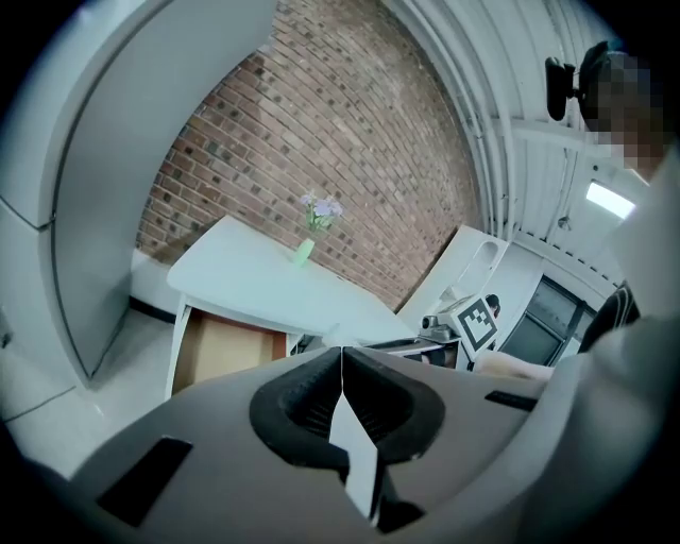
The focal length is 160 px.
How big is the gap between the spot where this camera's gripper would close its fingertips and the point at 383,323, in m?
0.788

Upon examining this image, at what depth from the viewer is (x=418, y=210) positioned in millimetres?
1269

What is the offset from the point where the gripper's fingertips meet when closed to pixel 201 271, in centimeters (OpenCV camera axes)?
(-29.6, -5.2, 15.5)

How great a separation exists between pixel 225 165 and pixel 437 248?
1990 millimetres

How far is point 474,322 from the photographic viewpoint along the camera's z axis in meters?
0.157

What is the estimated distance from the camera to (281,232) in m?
0.851

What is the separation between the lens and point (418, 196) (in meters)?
1.191

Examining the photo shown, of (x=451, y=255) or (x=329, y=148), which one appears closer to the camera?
(x=329, y=148)

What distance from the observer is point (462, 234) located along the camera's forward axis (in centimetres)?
157.6

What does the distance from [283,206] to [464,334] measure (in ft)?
2.918

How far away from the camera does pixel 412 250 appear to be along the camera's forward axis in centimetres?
147.4

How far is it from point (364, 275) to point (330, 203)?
79.2 cm

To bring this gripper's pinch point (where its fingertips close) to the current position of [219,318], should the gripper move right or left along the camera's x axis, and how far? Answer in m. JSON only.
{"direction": "left", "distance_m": 0.385}

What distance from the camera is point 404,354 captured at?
0.178 metres

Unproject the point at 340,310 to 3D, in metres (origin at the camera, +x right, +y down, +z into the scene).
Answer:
(-0.007, 0.157, 0.616)

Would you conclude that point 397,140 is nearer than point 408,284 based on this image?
Yes

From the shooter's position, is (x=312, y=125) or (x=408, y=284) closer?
(x=312, y=125)

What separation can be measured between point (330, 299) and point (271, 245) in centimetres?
38.9

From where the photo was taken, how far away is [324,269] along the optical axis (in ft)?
3.471

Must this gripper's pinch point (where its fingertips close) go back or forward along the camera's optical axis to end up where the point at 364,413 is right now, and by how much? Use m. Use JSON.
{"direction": "back", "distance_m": 0.035}

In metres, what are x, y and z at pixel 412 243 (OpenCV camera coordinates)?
(0.666, -0.256, 1.434)

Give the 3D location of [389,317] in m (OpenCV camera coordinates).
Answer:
(0.319, 0.315, 1.042)

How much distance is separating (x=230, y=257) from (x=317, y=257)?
2.179 ft

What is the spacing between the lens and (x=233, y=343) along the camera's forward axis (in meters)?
0.416

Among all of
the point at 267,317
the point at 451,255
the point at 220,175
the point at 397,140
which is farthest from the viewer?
the point at 451,255

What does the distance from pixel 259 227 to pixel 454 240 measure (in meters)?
1.931

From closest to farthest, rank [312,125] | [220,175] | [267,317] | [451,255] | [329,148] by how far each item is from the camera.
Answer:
[267,317], [220,175], [312,125], [329,148], [451,255]
